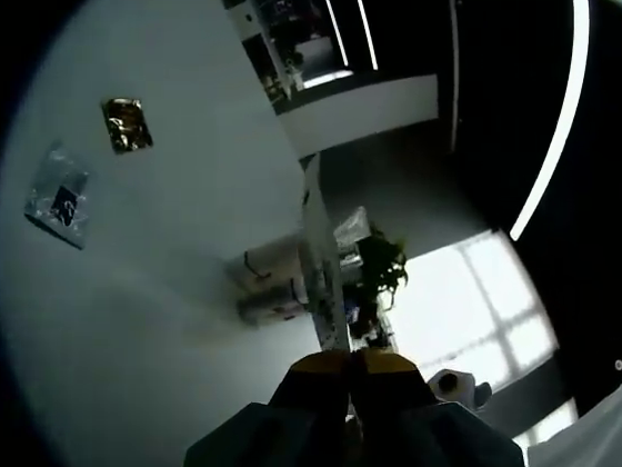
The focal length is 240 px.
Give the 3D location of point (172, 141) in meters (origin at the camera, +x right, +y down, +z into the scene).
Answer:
(-0.179, -0.116, 0.244)

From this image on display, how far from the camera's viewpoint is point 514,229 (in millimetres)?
1785

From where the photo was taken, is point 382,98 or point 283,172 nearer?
point 283,172

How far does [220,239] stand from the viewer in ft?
0.981

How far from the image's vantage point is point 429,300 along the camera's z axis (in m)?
2.115

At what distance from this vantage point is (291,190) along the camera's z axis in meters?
0.819

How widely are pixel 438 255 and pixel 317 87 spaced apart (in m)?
2.536

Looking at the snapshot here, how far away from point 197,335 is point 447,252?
266.7 centimetres

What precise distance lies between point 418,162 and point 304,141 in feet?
5.420

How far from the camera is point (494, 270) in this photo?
1.986 meters

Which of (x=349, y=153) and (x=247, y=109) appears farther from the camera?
(x=349, y=153)

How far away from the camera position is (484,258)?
2103 millimetres

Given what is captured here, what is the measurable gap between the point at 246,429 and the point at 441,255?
2698 mm

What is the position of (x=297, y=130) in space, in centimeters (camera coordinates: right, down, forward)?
(-20.0, -124.7, 267.5)

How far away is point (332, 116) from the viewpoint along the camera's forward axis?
2569 millimetres

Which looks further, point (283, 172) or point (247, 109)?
point (283, 172)

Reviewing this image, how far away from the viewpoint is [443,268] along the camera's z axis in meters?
2.229
